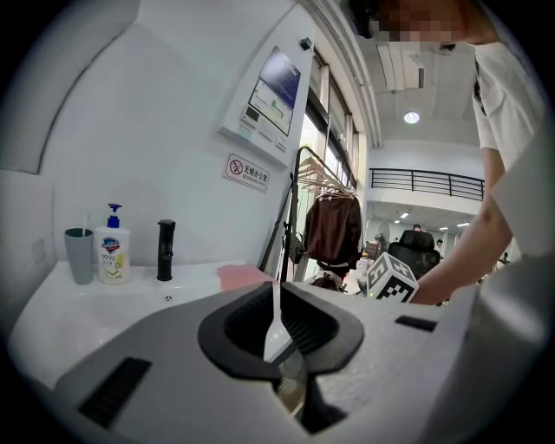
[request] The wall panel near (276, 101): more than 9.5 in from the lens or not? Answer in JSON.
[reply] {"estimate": true}
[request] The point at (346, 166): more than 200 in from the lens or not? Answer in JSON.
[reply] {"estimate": false}
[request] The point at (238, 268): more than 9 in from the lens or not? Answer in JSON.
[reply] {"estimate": true}
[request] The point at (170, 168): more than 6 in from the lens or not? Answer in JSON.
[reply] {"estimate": true}
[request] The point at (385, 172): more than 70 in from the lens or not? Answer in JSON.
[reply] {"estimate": true}
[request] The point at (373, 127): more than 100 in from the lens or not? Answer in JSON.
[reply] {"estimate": true}
